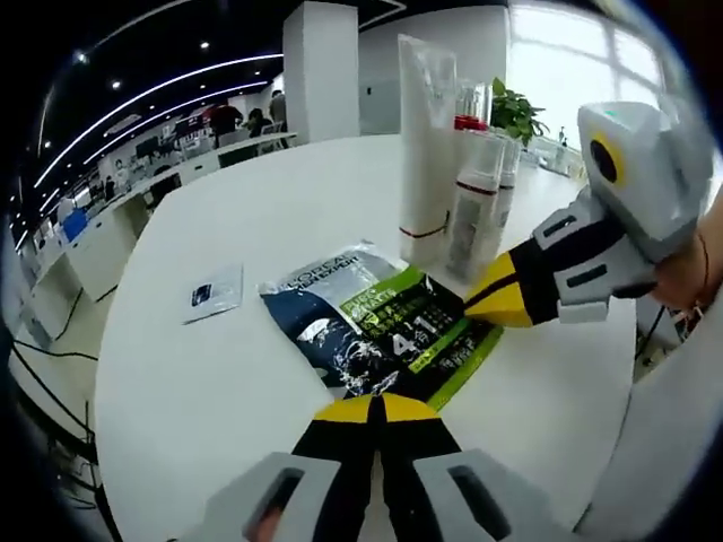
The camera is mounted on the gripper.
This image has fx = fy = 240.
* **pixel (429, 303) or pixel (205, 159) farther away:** pixel (205, 159)
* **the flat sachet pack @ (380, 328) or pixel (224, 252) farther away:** pixel (224, 252)
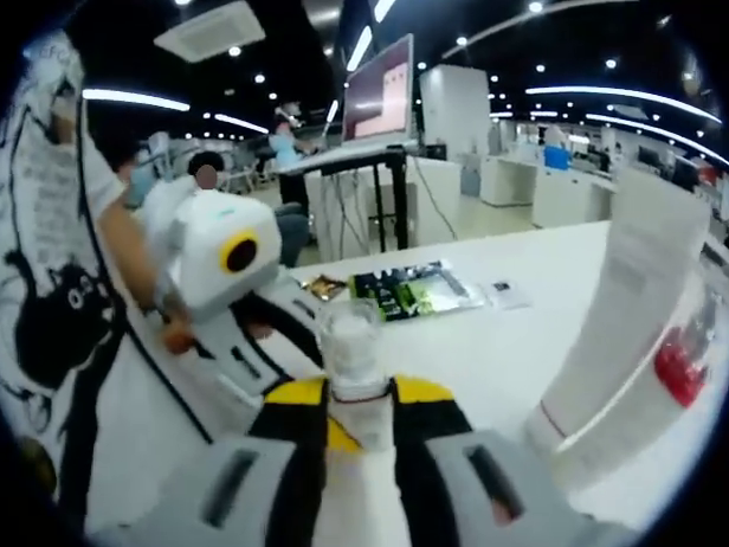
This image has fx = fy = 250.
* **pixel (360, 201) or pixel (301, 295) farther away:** pixel (360, 201)
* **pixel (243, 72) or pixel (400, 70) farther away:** pixel (243, 72)
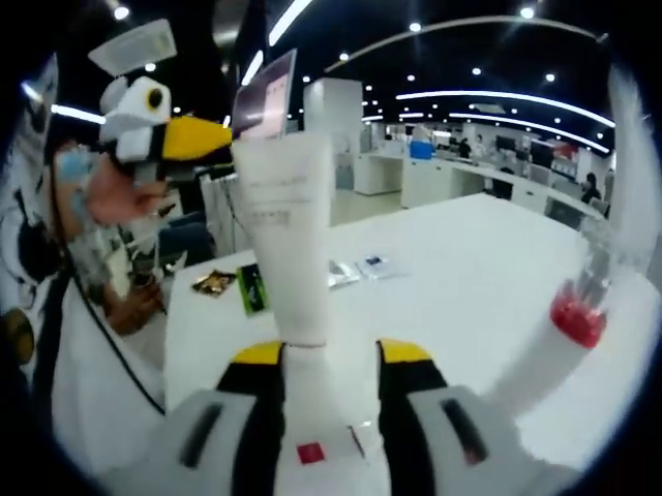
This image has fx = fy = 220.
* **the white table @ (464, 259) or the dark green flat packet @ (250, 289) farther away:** the white table
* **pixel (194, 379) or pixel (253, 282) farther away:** pixel (253, 282)
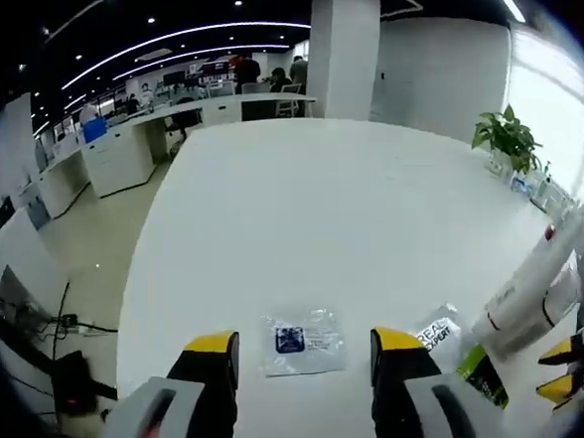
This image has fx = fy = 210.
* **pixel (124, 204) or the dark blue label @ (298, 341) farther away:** pixel (124, 204)
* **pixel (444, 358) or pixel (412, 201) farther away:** pixel (412, 201)
